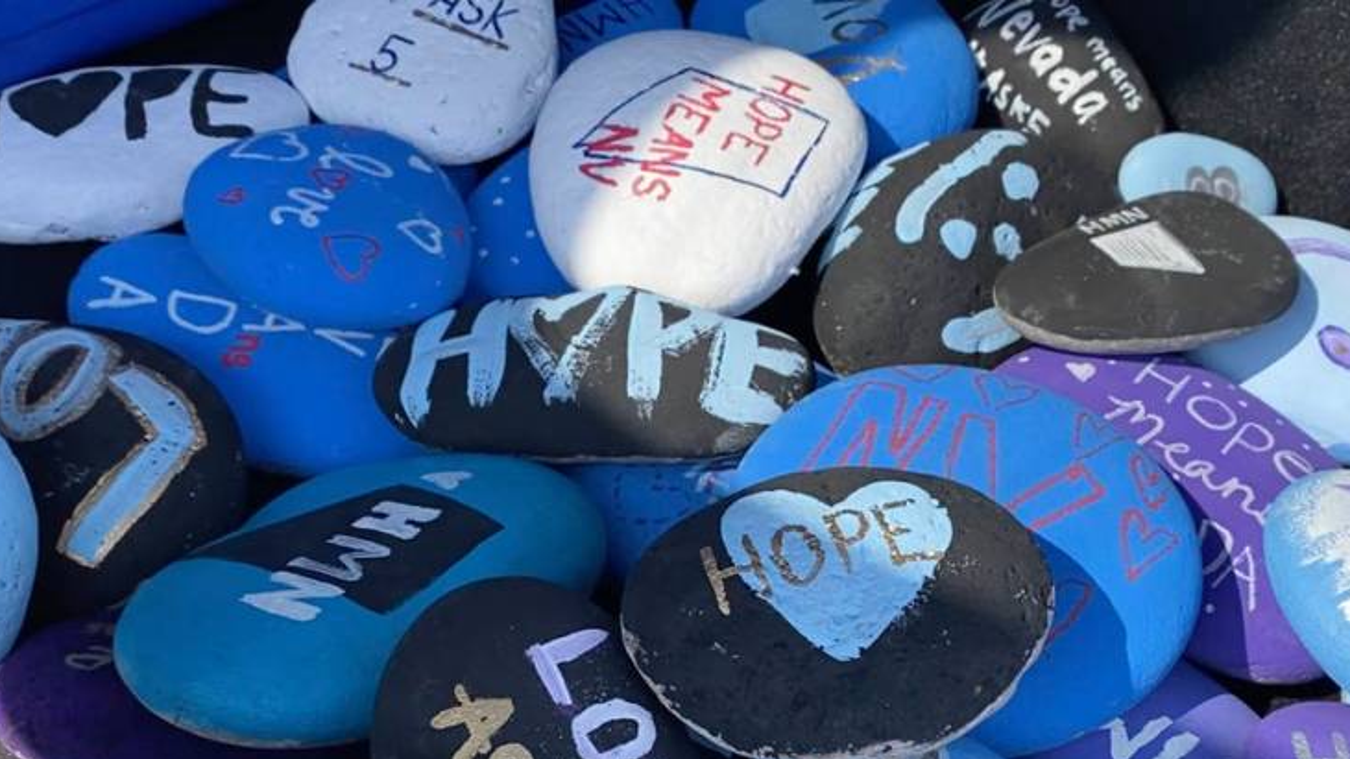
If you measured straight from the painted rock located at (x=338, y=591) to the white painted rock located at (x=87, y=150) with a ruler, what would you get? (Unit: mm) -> Close to 136 mm.
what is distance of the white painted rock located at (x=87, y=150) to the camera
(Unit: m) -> Roughly 0.498 m from the viewpoint.
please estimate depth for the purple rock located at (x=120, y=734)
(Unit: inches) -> Somewhere near 16.7 in.
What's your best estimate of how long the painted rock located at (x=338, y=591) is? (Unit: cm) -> It measures roughly 8.7 cm.
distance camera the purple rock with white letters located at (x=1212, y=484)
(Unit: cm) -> The camera is 46.4 cm from the purple rock with white letters located at (x=1212, y=484).
